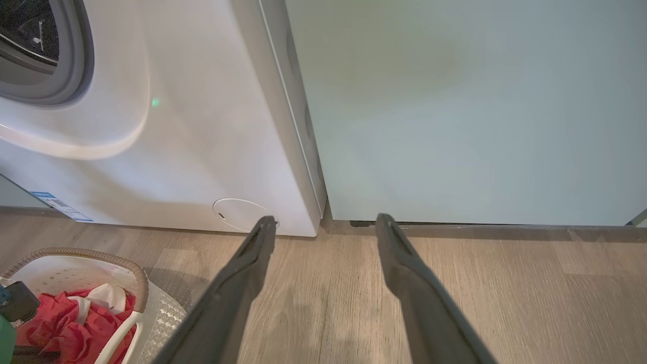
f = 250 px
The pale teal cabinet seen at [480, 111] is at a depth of 0.210 metres.
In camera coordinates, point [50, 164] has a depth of 0.368 metres.
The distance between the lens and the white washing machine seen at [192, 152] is 0.294 metres.
